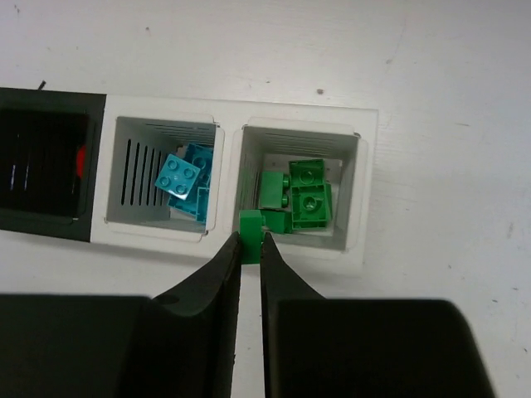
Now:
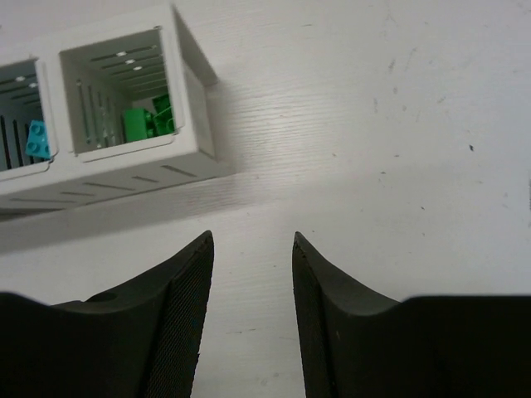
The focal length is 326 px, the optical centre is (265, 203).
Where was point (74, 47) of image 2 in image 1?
[261, 125]
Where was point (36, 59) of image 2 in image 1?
[218, 125]
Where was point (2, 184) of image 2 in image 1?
[148, 239]
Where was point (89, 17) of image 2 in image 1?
[239, 45]
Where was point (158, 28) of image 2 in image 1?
[358, 136]
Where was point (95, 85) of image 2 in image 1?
[253, 149]
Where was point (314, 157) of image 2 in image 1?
[428, 261]
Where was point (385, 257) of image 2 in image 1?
hidden
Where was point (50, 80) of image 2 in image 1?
[226, 150]
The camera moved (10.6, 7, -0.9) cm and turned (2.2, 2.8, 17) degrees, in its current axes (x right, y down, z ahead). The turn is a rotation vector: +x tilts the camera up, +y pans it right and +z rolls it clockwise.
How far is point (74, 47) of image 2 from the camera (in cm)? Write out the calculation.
Match in image 1: (261, 125)
Lens distortion: small
Corrected for the turn = (261, 125) rotated by (-2.2, -2.8, -17) degrees = (225, 145)
Disparity in x = 225 - 74 = 151 px
Pixels from centre = 225 - 265 = -40 px
Depth = (focal length × move right - pixels from centre × move ahead) / disparity = (326 × 10.6 - (-40) × (-0.9)) / 151 = (3455.6 - 36) / 151 = 3419.6 / 151 = 22.6 cm
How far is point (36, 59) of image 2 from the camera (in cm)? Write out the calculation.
Match in image 1: (218, 125)
Lens distortion: small
Corrected for the turn = (218, 125) rotated by (-2.2, -2.8, -17) degrees = (183, 157)
Disparity in x = 183 - 36 = 147 px
Pixels from centre = 183 - 265 = -82 px
Depth = (focal length × move right - pixels from centre × move ahead) / disparity = (326 × 10.6 - (-82) × (-0.9)) / 147 = (3455.6 - 73.8) / 147 = 3381.8 / 147 = 23.0 cm
